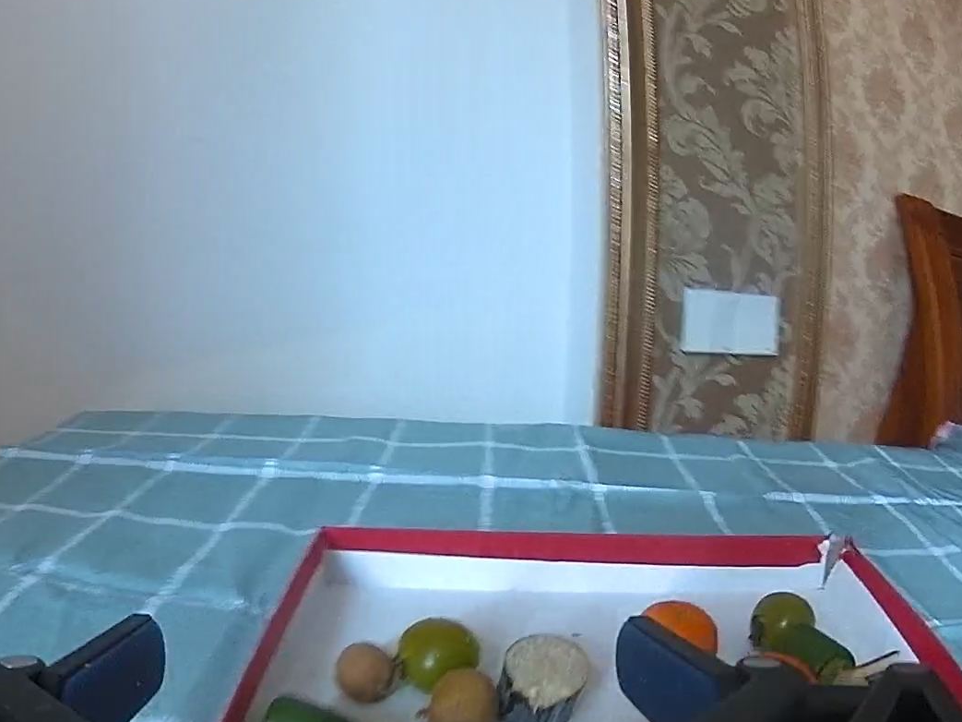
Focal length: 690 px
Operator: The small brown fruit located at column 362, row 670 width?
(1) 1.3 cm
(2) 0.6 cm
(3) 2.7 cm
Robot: 3
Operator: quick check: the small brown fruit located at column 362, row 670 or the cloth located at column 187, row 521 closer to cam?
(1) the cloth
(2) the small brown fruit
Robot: 2
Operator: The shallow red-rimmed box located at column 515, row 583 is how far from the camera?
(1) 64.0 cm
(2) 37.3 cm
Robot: 2
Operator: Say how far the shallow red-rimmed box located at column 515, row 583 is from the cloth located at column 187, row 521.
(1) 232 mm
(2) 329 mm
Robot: 1
